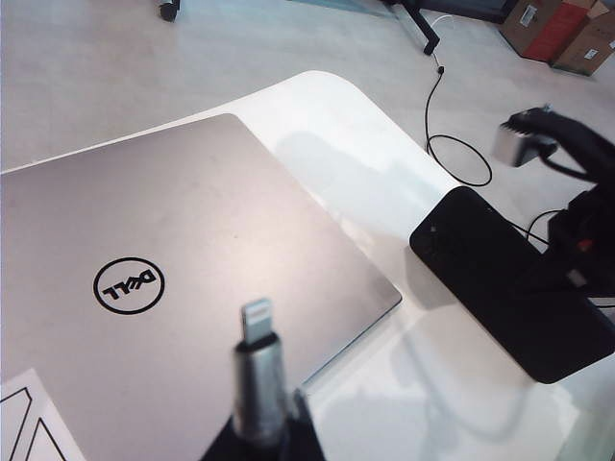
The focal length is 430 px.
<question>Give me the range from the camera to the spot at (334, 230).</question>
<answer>Relative to the camera, the spot at (334, 230) sits at a depth of 35.7 cm.</answer>
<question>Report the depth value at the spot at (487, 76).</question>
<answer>The distance between the lens and the spot at (487, 76) is 230.9 cm.</answer>
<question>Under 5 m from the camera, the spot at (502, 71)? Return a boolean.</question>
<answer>true</answer>
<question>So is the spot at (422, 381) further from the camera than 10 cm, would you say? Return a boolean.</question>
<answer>true</answer>
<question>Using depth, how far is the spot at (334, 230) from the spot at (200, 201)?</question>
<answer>From the spot at (334, 230) to the spot at (200, 201) it is 10.9 cm.</answer>
